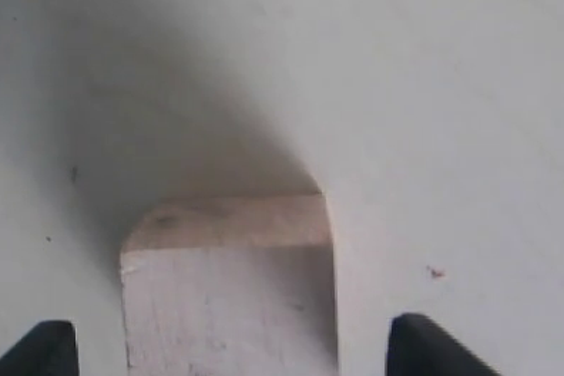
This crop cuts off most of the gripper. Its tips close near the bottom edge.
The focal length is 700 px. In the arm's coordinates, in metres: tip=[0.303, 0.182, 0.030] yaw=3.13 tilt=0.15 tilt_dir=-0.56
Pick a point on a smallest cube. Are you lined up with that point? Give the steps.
Smallest cube: pixel (235, 339)
Spot straight below the gripper: (237, 350)
Error right in the picture ≈ 0.000 m
Error up in the picture ≈ 0.002 m
Picture right, in the arm's axes = (cos(yaw), sin(yaw)) = (cos(3.13), sin(3.13)) = (-1.000, 0.012)
Picture up, in the arm's axes = (-sin(yaw), cos(yaw)) = (-0.012, -1.000)
Move = error right · picture right + error up · picture up = 0.000 · (-1.000, 0.012) + 0.002 · (-0.012, -1.000) = (0.000, -0.002) m
Target = tip + move = (0.303, 0.182) + (0.000, -0.002) = (0.303, 0.180) m
Length of the move = √(0.000² + (-0.002)²) = 0.002 m
Lined up (within 0.02 m)? 0.002 < 0.02, so yes
